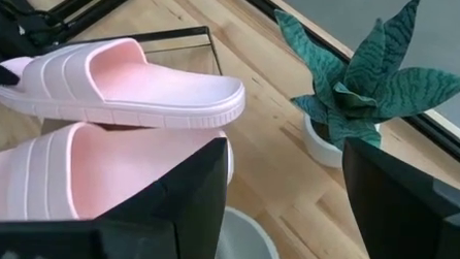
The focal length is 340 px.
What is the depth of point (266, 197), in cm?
46.8
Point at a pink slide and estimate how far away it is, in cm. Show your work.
Location: (92, 83)
Edge pixels: (14, 73), (244, 90)
Size in the image = √((244 − 14)² + (90 − 73)²) = 231 px
Actual size ≈ 22.0 cm
Distance from the camera = focal length × actual size ÷ size in the image = 340 × 22.0 ÷ 231 = 32.4 cm
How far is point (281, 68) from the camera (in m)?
0.567
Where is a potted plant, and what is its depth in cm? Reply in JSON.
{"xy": [349, 112], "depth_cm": 37.5}
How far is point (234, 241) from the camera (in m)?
0.289
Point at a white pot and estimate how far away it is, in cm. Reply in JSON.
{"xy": [326, 154], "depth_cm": 43.9}
